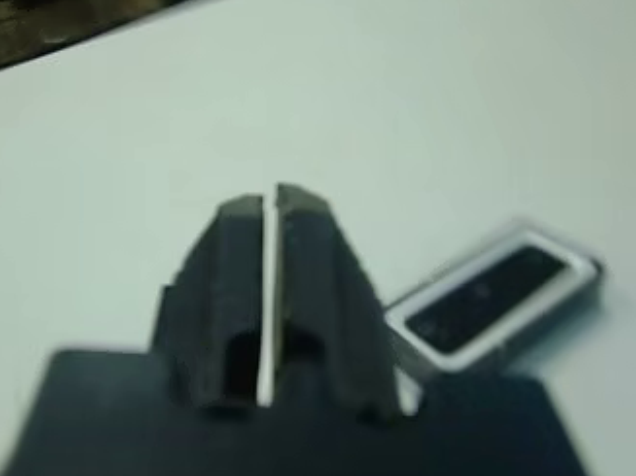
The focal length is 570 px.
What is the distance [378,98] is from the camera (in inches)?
19.10

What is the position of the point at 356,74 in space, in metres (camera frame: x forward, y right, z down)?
(0.526, 0.034, -0.147)

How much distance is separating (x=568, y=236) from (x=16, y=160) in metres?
0.409

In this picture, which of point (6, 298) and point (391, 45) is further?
point (391, 45)

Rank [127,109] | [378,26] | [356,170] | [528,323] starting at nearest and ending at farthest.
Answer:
[528,323], [356,170], [127,109], [378,26]

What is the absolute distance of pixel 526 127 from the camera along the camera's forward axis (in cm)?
43.0

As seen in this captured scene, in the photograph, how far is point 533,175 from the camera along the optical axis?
384mm

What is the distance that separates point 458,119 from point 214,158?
18.5cm

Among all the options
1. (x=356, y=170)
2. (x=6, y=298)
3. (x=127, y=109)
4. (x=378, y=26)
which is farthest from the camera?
(x=378, y=26)

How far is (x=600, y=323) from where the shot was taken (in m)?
0.289

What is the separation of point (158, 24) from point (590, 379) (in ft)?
2.004

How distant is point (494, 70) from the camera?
1.654ft

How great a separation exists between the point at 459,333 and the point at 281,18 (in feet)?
1.662

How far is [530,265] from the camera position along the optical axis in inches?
11.48

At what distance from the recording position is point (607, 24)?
1.840ft

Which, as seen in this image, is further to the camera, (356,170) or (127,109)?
(127,109)

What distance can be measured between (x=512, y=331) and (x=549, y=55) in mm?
345

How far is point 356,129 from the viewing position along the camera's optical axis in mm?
448

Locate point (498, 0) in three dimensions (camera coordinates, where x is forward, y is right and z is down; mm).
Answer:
(632, 188, -249)

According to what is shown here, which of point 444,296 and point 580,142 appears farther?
point 580,142

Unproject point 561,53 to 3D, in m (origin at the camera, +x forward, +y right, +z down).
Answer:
(0.518, 0.206, -0.157)

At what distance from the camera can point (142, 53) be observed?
2.010 feet

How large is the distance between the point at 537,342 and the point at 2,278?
0.303m
